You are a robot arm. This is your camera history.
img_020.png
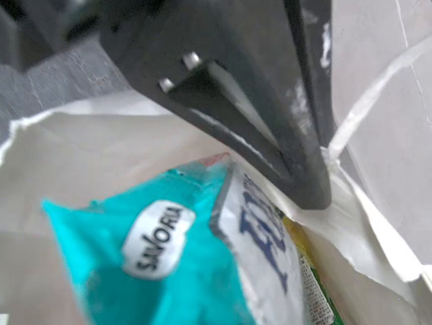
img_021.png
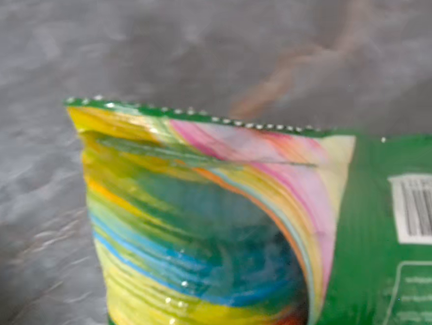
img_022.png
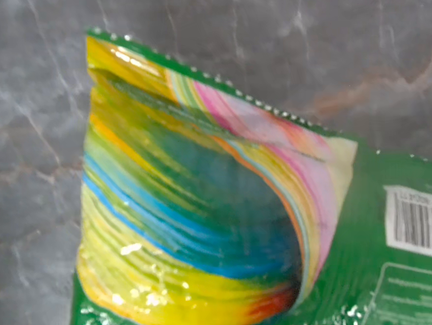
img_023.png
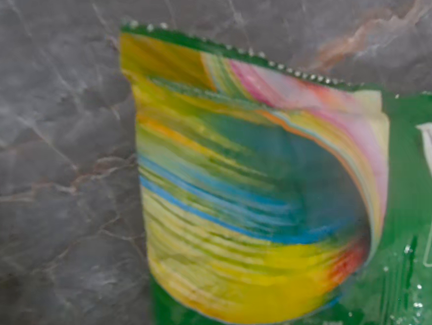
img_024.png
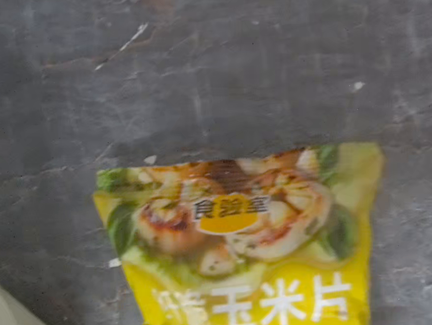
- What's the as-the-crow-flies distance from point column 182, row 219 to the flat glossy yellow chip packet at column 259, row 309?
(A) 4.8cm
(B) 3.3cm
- (A) 4.8cm
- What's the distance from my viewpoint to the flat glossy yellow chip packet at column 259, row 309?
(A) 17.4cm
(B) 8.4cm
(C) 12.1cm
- (C) 12.1cm
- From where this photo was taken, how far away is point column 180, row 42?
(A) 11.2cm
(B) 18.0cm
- (B) 18.0cm
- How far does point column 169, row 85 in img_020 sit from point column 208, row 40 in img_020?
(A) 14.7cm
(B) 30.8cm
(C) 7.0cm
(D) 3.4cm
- (D) 3.4cm
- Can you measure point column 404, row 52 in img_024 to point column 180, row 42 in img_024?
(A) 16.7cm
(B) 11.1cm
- (B) 11.1cm
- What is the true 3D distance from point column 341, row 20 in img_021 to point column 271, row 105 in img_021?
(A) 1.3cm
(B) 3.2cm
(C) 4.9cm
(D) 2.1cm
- (B) 3.2cm
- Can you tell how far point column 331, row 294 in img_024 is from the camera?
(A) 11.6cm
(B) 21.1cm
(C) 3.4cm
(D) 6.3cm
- (A) 11.6cm
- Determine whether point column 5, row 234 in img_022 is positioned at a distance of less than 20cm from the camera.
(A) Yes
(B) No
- (A) Yes
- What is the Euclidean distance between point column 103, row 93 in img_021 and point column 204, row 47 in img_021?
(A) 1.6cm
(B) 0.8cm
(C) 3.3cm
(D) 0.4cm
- (C) 3.3cm
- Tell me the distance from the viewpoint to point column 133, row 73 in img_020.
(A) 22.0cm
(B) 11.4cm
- (B) 11.4cm
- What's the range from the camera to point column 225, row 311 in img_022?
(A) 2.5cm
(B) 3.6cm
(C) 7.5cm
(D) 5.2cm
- (C) 7.5cm
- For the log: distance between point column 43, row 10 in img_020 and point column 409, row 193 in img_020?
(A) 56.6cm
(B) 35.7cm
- (A) 56.6cm
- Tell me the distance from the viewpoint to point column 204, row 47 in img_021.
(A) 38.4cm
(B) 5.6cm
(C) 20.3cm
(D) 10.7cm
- (D) 10.7cm
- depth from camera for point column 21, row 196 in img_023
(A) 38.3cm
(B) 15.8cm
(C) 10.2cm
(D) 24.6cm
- (C) 10.2cm
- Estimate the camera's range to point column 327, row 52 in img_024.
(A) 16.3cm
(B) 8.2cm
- (A) 16.3cm
